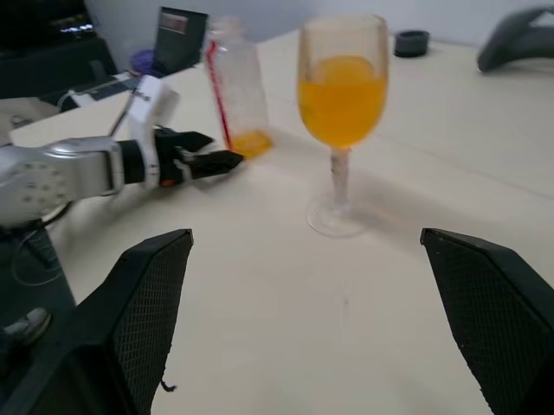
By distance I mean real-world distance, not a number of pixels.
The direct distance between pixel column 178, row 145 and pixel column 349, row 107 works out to 226 millimetres.
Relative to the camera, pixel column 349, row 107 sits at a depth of 228 millimetres.
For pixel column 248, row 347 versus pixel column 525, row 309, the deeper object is pixel column 248, row 347.
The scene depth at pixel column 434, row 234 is 96 millimetres.
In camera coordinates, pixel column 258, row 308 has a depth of 258 millimetres.
